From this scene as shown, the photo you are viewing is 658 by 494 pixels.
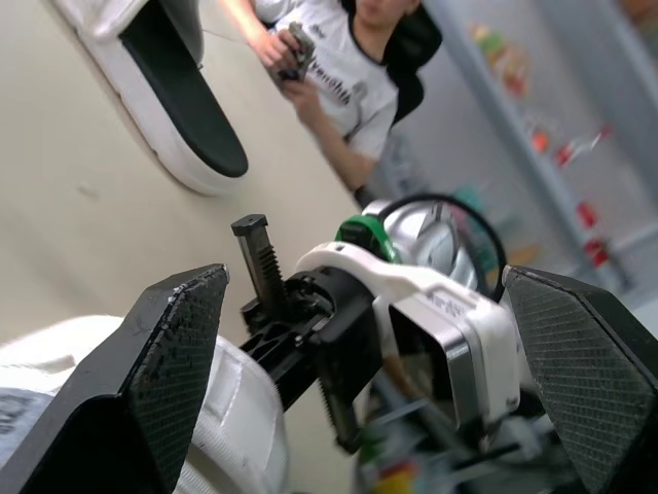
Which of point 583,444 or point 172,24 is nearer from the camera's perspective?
point 583,444

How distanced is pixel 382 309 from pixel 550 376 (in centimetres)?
8.9

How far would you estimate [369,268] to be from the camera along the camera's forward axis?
0.175 m

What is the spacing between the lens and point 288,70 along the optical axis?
0.847 meters

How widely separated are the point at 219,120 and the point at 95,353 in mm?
272

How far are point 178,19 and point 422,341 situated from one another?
0.295 meters

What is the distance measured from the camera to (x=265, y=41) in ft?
2.744

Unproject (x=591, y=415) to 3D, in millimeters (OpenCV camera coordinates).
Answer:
(46, 29, 71)

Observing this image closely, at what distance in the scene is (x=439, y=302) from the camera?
14.8 cm

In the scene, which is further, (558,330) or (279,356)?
(279,356)

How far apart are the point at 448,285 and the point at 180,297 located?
108 millimetres

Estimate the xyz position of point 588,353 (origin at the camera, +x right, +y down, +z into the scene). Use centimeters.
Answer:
(4.6, 1.8, 7.1)

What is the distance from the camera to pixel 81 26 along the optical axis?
0.818 ft

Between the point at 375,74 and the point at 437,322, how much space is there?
1061 millimetres

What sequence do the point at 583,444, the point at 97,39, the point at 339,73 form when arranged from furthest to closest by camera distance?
the point at 339,73
the point at 97,39
the point at 583,444

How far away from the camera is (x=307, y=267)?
198mm

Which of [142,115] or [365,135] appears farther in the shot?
[365,135]

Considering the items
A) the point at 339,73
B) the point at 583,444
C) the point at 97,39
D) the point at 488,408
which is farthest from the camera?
the point at 339,73

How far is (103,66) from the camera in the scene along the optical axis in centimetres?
25.4

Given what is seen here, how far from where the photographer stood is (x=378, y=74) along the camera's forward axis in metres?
1.079

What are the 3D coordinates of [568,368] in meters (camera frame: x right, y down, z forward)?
(0.046, 0.023, 0.078)

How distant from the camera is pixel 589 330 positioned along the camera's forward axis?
7.1 centimetres

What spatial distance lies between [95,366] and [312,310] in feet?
0.385
